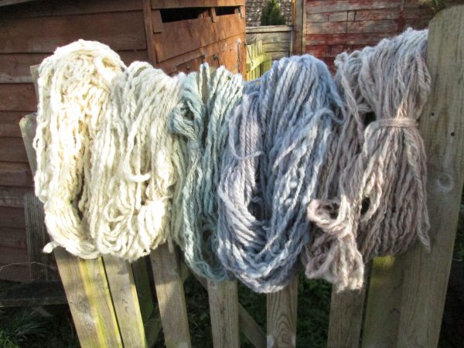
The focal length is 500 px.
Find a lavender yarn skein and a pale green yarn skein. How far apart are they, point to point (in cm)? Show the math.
Lavender yarn skein: at (275, 171), depth: about 88.8 cm
Pale green yarn skein: at (201, 164), depth: about 94.6 cm
Gap across the image: about 13.5 cm
Depth gap = 94.6 - 88.8 = 5.8 cm
Total distance = sqrt(gap across the image^2 + depth gap^2) = sqrt(13.5^2 + 5.8^2) = 14.7 cm
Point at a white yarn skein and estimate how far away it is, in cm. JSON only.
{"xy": [70, 138], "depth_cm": 98.6}
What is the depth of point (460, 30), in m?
0.811
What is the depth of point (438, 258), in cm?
94.9
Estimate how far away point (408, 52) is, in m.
0.846
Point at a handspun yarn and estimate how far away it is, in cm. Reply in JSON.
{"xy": [374, 164], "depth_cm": 83.2}
